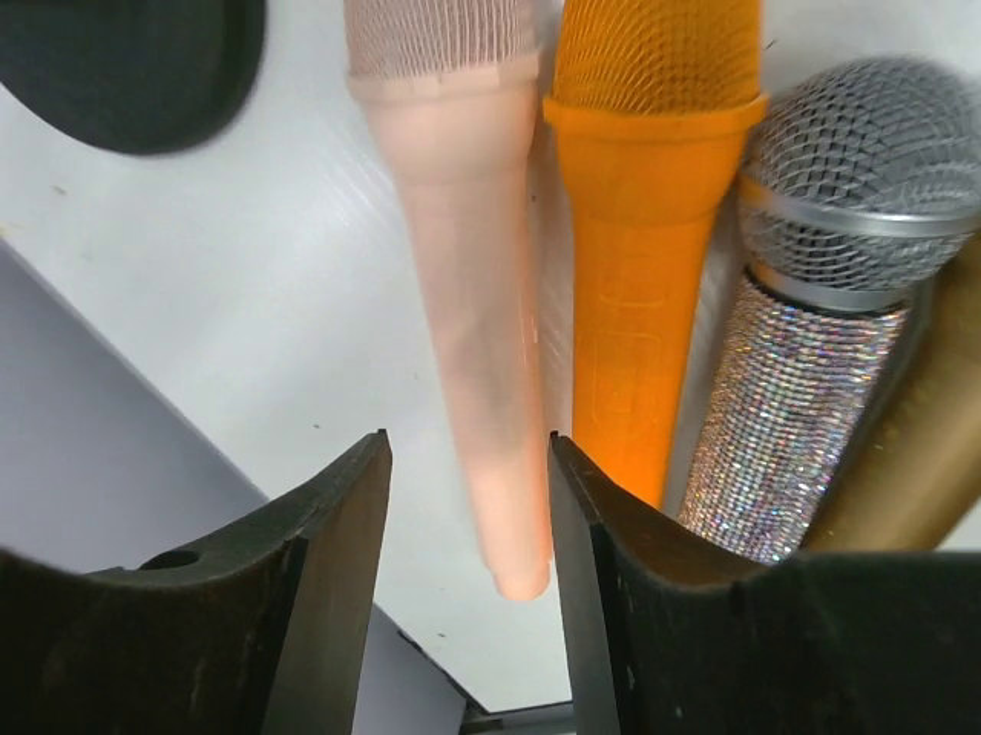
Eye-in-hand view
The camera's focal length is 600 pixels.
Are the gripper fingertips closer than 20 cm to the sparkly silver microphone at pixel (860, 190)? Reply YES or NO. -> YES
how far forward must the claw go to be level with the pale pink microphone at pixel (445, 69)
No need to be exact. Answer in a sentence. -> Projected onto the approach axis, the distance from the fingertips to the pale pink microphone at pixel (445, 69) comes to 5 cm.
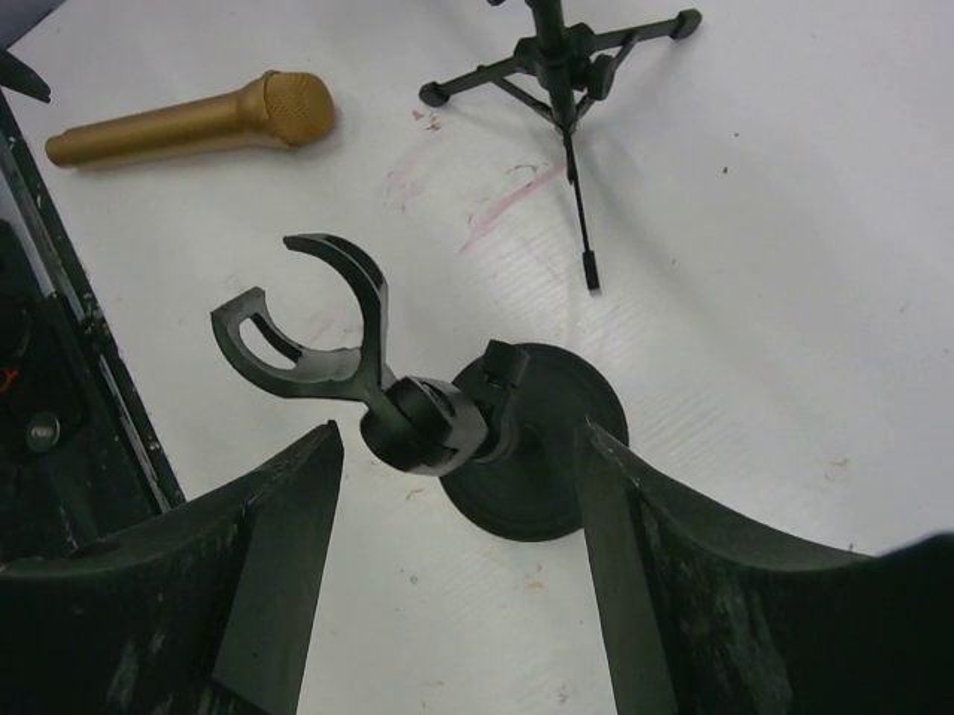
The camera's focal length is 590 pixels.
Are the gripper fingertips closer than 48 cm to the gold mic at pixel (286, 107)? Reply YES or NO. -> YES
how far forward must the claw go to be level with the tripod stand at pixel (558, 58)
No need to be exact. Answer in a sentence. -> Projected onto the approach axis, the distance from the fingertips to the tripod stand at pixel (558, 58) comes to 22 cm.
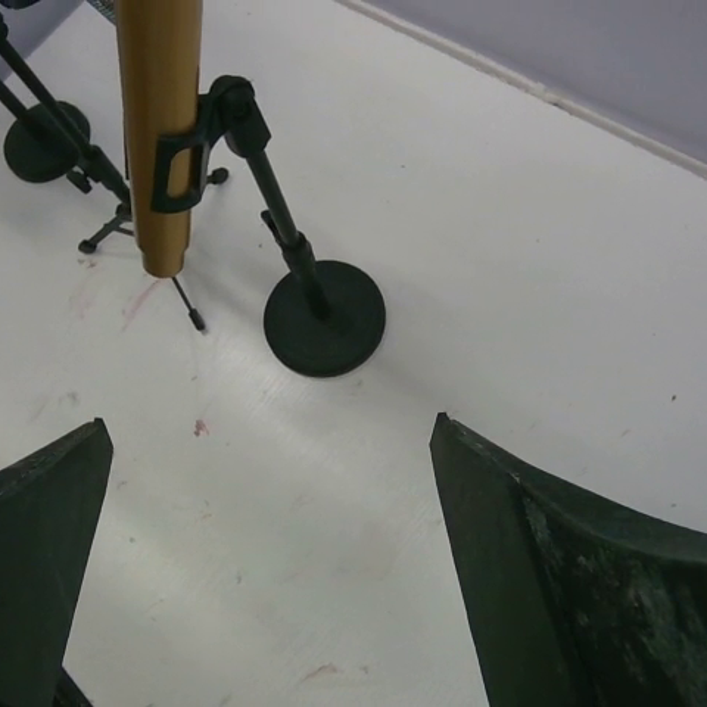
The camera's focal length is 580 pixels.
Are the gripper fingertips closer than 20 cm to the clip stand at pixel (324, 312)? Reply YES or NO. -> NO
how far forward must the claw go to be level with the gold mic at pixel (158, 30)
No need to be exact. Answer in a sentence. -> Projected onto the approach axis, the distance from the fingertips to the gold mic at pixel (158, 30) comes to 16 cm.
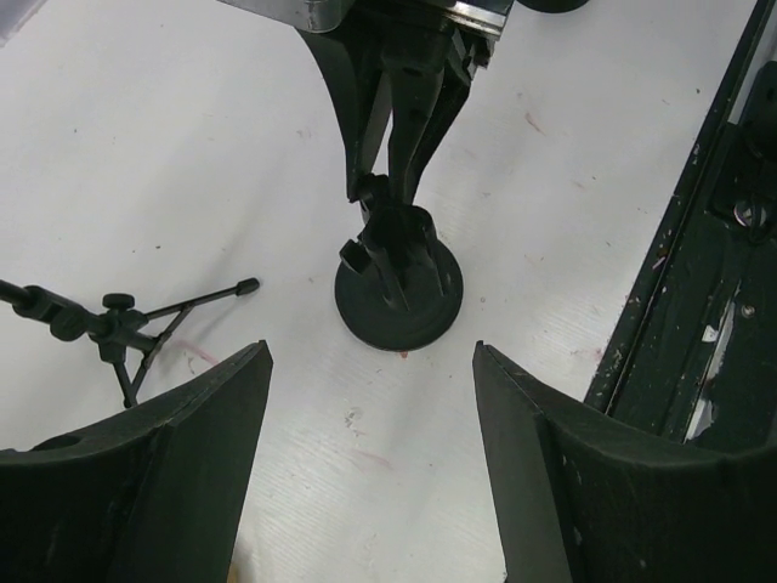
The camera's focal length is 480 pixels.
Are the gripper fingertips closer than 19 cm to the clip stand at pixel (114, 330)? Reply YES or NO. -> NO
